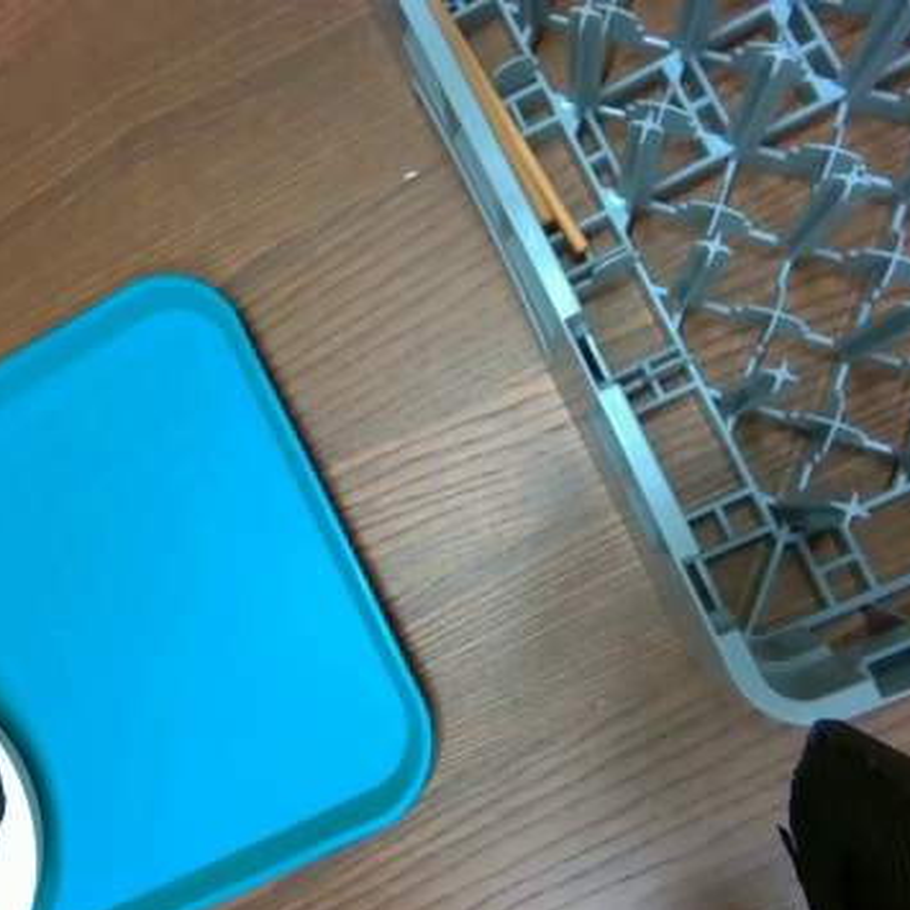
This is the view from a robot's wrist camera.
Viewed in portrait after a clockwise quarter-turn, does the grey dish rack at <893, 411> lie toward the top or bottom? bottom
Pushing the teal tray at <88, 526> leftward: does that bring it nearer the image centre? no
